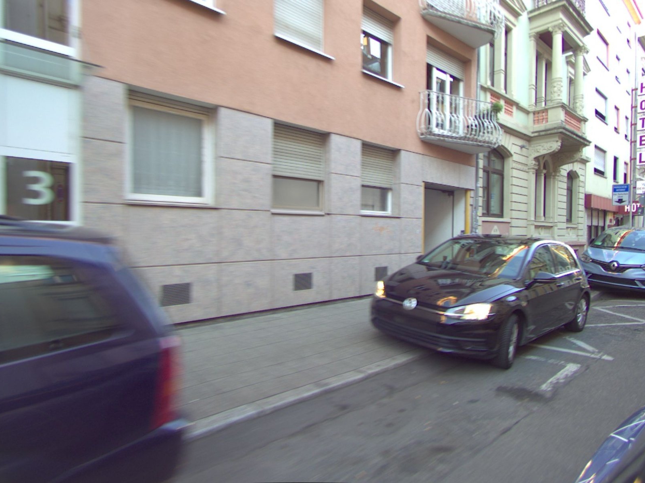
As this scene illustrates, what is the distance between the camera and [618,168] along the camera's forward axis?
76.4 ft

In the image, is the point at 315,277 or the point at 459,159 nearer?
the point at 315,277

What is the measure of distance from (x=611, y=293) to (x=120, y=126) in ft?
37.6

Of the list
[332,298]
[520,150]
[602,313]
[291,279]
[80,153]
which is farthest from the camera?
[520,150]

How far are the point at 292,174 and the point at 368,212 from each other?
1892mm

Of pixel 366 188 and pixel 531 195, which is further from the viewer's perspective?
pixel 531 195

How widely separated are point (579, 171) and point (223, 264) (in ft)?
57.4

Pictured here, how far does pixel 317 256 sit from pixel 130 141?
11.4 ft

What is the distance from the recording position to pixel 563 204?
16225 millimetres

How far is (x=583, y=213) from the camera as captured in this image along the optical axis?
17.9m

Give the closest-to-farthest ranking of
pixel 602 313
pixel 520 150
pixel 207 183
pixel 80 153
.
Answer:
pixel 80 153 < pixel 207 183 < pixel 602 313 < pixel 520 150

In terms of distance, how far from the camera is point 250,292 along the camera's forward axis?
20.1 ft

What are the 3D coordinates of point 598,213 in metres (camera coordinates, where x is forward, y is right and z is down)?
(20.12, 13.39, -1.31)

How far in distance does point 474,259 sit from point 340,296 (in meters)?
2.41

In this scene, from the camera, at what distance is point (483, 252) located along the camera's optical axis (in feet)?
21.7

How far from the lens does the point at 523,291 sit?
4.84 meters

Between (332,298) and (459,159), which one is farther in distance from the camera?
(459,159)

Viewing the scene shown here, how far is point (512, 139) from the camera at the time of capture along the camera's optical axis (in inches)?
502

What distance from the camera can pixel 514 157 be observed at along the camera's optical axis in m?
13.0

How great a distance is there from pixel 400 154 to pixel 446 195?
10.9 feet

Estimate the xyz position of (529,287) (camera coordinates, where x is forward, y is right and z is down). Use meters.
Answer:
(5.01, 2.52, 0.55)

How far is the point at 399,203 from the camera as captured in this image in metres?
8.84

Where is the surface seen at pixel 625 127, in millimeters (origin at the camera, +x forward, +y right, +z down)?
(23361, 17012, -6173)
